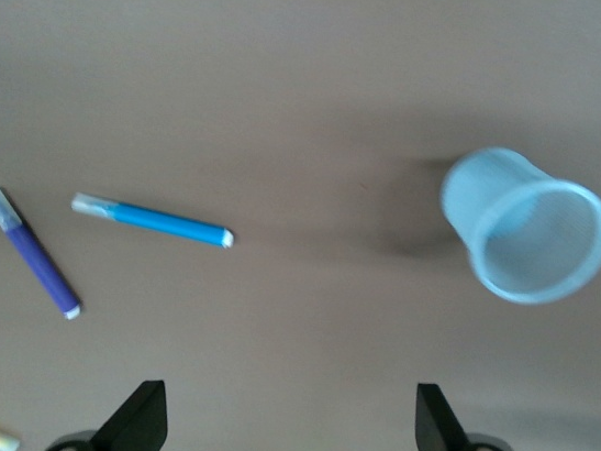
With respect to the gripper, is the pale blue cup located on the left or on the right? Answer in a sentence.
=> With the gripper as reference, the pale blue cup sits to the right.
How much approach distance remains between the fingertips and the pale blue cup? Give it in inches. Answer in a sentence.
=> Looking down the gripper's axis, the fingertips are behind the pale blue cup by 7.8 inches.
